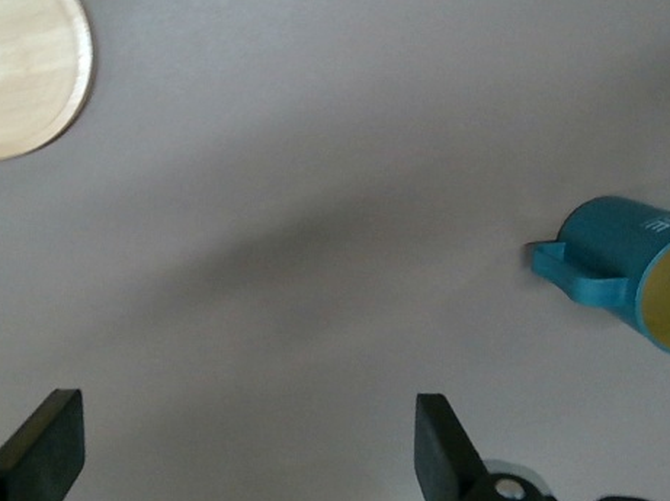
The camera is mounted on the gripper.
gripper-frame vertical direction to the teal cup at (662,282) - Down.
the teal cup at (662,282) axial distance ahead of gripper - 229 millimetres.
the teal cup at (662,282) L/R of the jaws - Right.
